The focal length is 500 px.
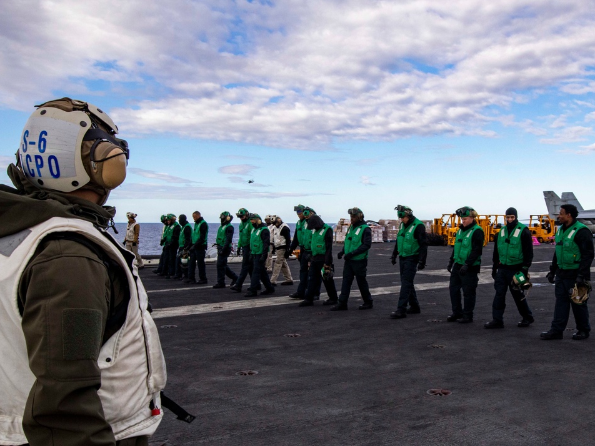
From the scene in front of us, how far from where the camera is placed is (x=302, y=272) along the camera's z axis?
38.6ft

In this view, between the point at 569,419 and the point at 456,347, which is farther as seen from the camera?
the point at 456,347

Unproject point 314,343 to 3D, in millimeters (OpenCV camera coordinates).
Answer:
(252, 1770, 7353)

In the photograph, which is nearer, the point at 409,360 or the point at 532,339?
the point at 409,360

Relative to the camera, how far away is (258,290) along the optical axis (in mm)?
13219

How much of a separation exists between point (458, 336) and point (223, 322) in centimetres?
399

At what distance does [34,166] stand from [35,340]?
27.0 inches

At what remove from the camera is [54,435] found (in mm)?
1393

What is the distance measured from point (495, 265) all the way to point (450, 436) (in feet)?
19.5

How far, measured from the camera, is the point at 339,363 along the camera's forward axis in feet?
20.5

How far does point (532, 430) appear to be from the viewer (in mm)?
4213

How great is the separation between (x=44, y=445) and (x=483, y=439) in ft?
11.9

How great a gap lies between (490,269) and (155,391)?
17.5 meters

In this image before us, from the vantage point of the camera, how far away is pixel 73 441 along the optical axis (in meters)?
1.38

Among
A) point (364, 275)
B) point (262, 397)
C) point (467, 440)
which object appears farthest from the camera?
point (364, 275)

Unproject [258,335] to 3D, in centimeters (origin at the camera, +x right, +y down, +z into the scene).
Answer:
(-62, 178, 791)

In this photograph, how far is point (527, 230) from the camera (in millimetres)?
8825

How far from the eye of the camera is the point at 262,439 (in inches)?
158

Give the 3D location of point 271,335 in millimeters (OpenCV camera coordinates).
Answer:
(-411, 1776, 7911)

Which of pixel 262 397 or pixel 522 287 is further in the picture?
pixel 522 287

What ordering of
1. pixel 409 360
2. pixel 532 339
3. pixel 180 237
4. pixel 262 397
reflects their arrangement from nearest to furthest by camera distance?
pixel 262 397, pixel 409 360, pixel 532 339, pixel 180 237

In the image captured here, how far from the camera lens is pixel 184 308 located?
10.5 metres

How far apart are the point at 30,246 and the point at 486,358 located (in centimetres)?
627
